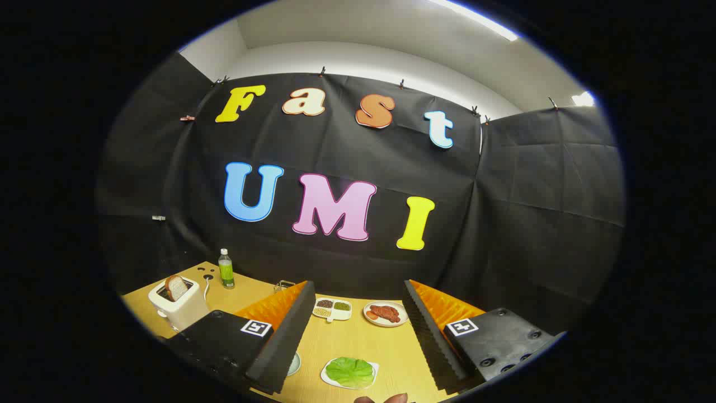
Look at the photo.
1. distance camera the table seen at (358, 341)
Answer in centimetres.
I'd say 45.5 cm.
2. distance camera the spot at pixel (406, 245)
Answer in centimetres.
I'd say 87.6 cm.
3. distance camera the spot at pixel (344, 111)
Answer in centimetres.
I'd say 80.9 cm.
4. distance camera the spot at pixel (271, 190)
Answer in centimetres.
I'd say 76.6 cm.
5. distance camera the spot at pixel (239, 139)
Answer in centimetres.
I'd say 72.4 cm.
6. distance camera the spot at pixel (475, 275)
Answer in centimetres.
I'd say 81.3 cm.
